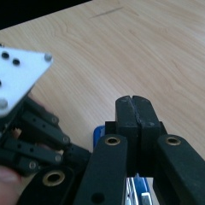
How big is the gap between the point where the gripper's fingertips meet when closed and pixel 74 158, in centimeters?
9.0

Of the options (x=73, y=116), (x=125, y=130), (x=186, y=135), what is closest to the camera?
(x=125, y=130)

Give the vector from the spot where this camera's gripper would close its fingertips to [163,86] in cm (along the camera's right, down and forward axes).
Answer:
(7.6, -3.0, 16.5)

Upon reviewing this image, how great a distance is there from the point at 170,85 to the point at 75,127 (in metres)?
0.155

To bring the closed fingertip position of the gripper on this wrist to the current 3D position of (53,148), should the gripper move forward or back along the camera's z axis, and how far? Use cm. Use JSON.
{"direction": "forward", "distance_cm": 7.4}

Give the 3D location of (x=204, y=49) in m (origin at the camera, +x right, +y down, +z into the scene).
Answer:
(0.186, -0.098, 0.324)

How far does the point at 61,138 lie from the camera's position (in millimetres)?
179

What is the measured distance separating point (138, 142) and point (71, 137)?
17.0 cm

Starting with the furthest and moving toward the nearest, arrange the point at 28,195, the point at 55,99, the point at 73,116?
1. the point at 55,99
2. the point at 73,116
3. the point at 28,195

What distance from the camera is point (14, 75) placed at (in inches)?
4.74

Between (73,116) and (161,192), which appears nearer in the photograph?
(161,192)

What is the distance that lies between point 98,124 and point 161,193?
7.06 inches

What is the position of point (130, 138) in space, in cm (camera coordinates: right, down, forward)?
(1.2, 1.5, 7.8)

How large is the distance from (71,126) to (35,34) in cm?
23.6

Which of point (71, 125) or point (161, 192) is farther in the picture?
point (71, 125)

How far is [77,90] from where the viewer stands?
28.5 centimetres

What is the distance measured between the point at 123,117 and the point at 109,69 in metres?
0.232

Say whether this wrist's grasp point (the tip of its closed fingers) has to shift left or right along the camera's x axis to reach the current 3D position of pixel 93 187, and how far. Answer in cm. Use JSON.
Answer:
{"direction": "left", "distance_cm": 2.0}

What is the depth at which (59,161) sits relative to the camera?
0.547 feet

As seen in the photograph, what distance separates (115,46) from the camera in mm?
343

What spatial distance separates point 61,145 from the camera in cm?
17.9

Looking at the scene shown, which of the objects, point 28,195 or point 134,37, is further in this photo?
point 134,37

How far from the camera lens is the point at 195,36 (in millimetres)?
349

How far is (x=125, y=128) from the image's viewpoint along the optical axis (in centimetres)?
7.7

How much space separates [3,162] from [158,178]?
0.402 feet

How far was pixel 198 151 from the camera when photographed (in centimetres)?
21.2

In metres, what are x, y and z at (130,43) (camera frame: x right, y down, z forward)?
(0.053, -0.110, 0.345)
